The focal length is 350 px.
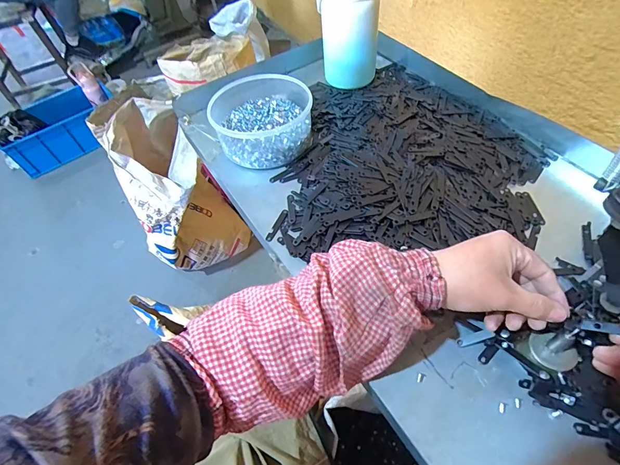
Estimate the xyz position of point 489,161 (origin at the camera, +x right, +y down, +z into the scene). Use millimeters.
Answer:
(245, -97, 475)

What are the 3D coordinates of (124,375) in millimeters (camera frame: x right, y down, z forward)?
(-134, 104, 253)

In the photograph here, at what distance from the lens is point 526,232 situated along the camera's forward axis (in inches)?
16.17

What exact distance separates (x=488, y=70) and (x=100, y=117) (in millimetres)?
1510

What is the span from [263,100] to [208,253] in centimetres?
90.8

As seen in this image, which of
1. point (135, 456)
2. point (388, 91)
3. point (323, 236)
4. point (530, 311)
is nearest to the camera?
point (135, 456)

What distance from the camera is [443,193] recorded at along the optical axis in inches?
16.90

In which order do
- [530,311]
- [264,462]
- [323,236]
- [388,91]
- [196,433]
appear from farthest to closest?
[388,91]
[264,462]
[323,236]
[530,311]
[196,433]

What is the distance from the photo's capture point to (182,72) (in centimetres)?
119.8

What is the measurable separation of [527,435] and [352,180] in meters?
0.32

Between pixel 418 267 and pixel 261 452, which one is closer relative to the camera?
pixel 418 267

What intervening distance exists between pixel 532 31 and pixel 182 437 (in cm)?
142.9

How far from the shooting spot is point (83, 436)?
20.8 cm

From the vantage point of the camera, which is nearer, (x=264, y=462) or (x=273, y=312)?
(x=273, y=312)

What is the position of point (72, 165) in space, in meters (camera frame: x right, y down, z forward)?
(-1.395, -0.396, 2.048)

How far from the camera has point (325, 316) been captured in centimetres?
29.5

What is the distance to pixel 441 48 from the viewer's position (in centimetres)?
145.3

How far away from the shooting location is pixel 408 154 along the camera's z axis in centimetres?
47.4

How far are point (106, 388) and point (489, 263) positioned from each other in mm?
301

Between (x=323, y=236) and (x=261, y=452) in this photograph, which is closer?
(x=323, y=236)

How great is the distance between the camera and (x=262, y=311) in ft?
1.00

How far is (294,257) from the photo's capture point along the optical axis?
419 mm

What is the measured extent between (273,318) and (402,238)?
0.18m
